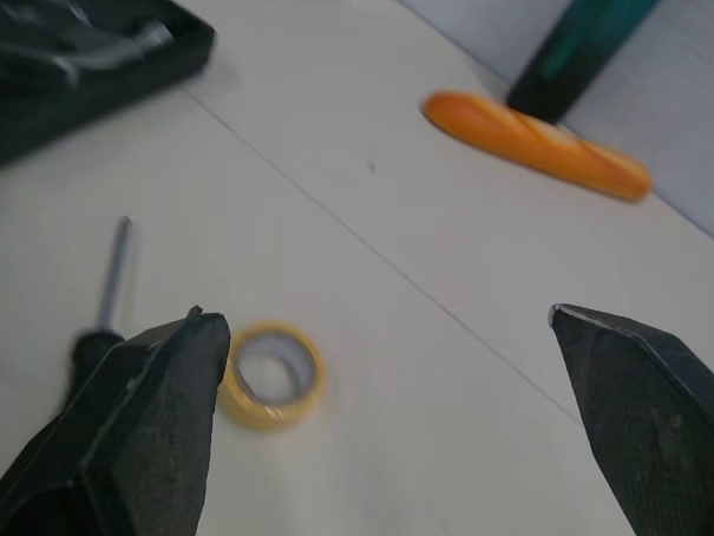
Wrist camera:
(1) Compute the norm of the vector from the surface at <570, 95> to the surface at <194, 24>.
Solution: 0.384 m
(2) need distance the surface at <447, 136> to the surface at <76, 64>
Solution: 0.303 m
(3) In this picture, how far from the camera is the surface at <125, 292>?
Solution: 0.216 m
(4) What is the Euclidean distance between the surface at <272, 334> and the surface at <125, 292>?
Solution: 0.071 m
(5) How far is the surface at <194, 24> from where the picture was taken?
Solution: 0.333 m
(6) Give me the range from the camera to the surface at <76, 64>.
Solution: 0.268 m
